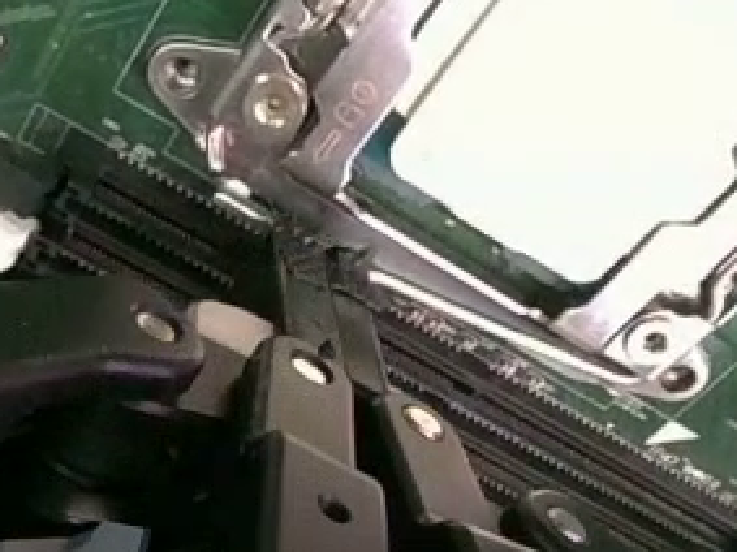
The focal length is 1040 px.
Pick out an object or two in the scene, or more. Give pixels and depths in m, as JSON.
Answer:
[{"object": "thin locking lever", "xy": [537, 345], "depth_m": 0.168}, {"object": "cpu cover", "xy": [373, 71], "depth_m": 0.140}]

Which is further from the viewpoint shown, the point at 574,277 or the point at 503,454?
the point at 503,454

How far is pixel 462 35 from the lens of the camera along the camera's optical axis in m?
0.14

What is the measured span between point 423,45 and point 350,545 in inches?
2.87

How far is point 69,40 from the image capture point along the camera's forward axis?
0.467 ft

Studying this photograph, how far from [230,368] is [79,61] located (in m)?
0.05

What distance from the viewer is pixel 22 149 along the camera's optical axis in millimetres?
142

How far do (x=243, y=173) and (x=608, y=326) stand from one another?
0.06 meters

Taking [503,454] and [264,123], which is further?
[503,454]

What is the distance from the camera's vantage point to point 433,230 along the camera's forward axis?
0.514 feet

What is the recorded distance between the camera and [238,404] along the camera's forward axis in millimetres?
115

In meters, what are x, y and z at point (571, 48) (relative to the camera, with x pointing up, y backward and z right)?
(0.029, -0.138, 0.025)

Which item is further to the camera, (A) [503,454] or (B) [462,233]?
(A) [503,454]

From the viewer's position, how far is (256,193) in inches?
6.06

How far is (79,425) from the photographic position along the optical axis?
4.00 inches

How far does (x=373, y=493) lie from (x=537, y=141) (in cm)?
6.4

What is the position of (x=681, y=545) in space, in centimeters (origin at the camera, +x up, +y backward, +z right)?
(-4.9, -19.2, 5.6)

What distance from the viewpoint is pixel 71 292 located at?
0.10 m
